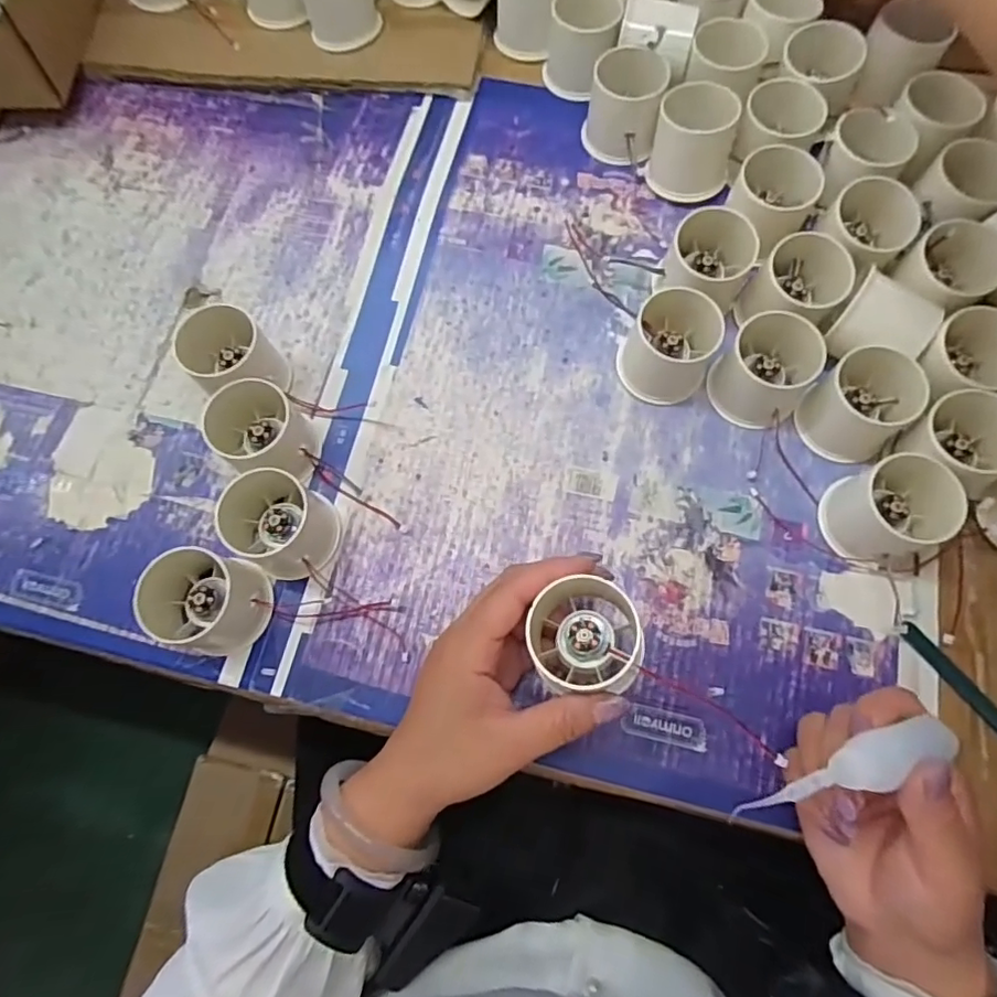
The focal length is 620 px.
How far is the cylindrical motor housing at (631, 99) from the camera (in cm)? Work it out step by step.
Endpoints: (639, 47), (606, 164)
Actual span ≈ 8.5 cm
Apparent span = √((639 - 606)² + (164 - 47)²) = 122 px
Depth = focal length · actual span / apparent span = 620 · 8.5 / 122 = 43.2 cm
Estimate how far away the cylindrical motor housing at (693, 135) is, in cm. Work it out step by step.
Endpoints: (706, 81), (680, 203)
Actual span ≈ 8.4 cm
Apparent span = √((706 - 680)² + (203 - 81)²) = 125 px
Depth = focal length · actual span / apparent span = 620 · 8.4 / 125 = 41.7 cm
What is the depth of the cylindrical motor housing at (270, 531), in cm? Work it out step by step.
Endpoints: (222, 491), (335, 560)
Actual span ≈ 7.6 cm
Apparent span = √((335 - 222)² + (560 - 491)²) = 132 px
Depth = focal length · actual span / apparent span = 620 · 7.6 / 132 = 35.7 cm
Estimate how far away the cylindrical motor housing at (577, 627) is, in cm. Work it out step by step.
Endpoints: (584, 574), (584, 694)
Actual span ≈ 5.9 cm
Apparent span = 694 - 574 = 120 px
Depth = focal length · actual span / apparent span = 620 · 5.9 / 120 = 30.5 cm
